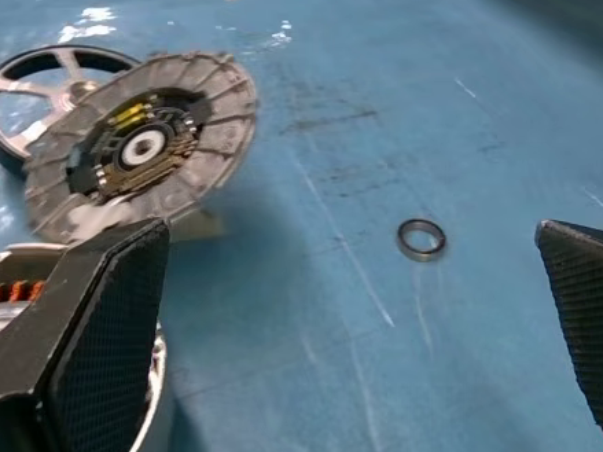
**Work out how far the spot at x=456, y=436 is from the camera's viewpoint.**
About 17.0 cm from the camera.

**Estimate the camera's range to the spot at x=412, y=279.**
Somewhere near 21.4 cm.

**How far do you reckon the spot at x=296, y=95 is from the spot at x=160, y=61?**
Around 10.4 cm.

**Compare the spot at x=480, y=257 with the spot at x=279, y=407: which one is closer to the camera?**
That's the spot at x=279, y=407.

